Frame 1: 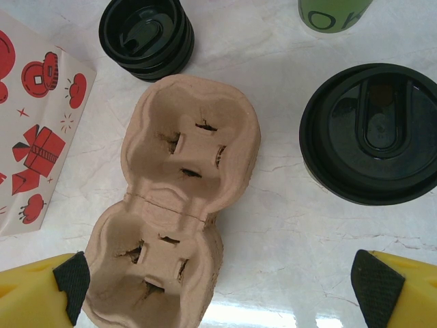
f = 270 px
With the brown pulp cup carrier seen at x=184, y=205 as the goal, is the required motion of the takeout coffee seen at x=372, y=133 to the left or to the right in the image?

Left.

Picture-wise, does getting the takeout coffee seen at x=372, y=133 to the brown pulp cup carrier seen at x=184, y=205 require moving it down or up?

Down.

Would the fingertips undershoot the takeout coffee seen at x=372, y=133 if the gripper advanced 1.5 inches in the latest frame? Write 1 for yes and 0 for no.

1

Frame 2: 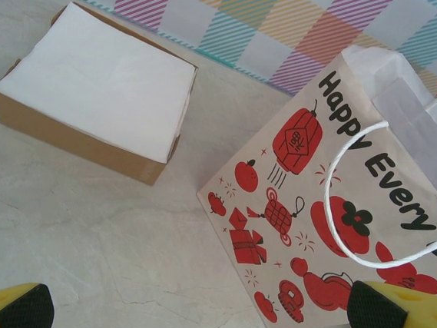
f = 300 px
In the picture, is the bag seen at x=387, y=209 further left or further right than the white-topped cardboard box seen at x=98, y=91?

Right.

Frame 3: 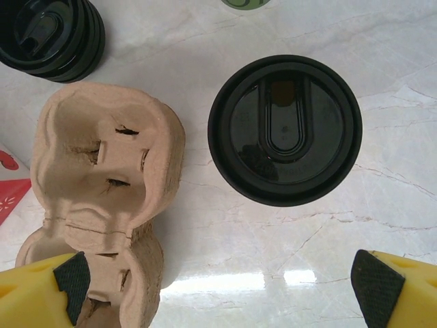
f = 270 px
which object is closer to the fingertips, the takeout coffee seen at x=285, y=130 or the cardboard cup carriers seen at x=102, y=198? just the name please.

The takeout coffee.

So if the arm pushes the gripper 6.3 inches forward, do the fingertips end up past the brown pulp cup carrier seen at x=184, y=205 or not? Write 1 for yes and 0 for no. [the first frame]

1

